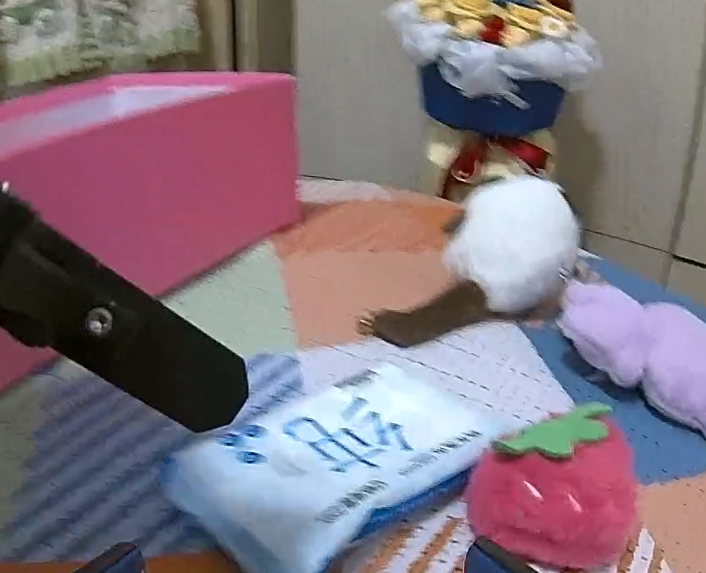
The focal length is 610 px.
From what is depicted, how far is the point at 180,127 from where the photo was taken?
1.083 feet

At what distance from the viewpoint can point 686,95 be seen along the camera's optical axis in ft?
2.76

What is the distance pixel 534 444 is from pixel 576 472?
1.8 cm

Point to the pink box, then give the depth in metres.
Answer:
(131,195), 0.311 metres

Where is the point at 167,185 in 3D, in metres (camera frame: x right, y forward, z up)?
(-0.102, 0.333, 0.059)

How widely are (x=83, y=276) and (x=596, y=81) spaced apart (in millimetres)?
969

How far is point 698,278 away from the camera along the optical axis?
36.87 inches

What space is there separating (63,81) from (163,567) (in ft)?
3.61

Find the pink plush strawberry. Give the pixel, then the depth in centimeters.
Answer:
(551, 491), 18.2 centimeters

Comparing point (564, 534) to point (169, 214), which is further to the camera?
point (169, 214)

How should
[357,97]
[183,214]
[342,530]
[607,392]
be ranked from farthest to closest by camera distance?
1. [357,97]
2. [183,214]
3. [607,392]
4. [342,530]

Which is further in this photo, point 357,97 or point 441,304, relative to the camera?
point 357,97

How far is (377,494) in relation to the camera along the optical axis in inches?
7.24

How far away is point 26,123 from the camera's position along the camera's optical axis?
0.44m

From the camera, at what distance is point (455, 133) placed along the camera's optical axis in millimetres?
821

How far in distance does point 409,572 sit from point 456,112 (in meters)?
0.68

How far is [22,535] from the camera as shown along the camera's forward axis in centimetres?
18.4

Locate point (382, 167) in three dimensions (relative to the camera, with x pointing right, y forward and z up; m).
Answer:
(0.055, 1.108, 0.218)

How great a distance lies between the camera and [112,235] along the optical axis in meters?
0.30
